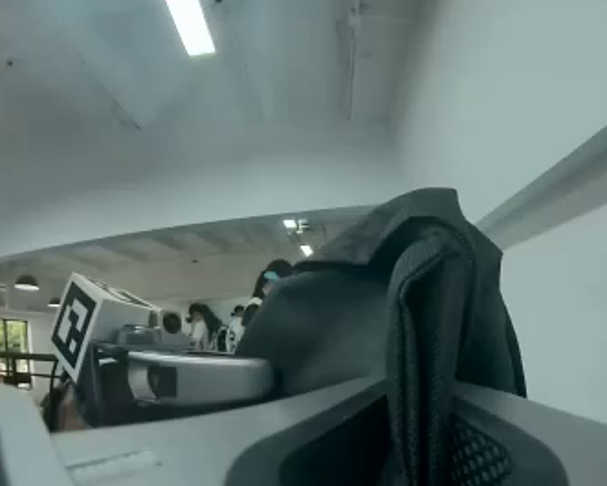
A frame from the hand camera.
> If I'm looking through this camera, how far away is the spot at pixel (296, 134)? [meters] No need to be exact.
3.03 m
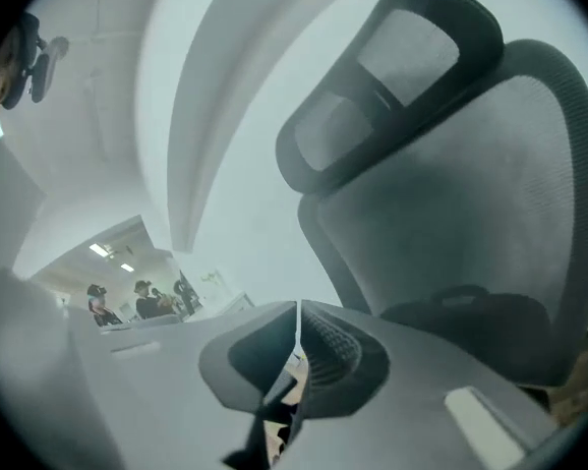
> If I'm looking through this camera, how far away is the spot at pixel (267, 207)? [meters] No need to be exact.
0.53 m
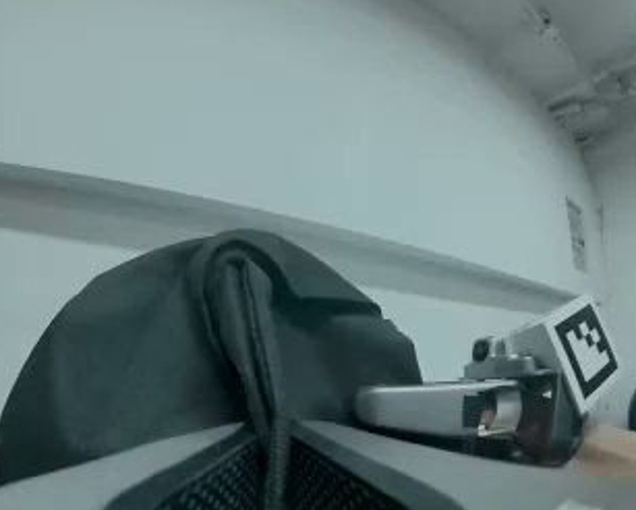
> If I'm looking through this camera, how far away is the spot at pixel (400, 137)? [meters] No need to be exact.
1.28 m
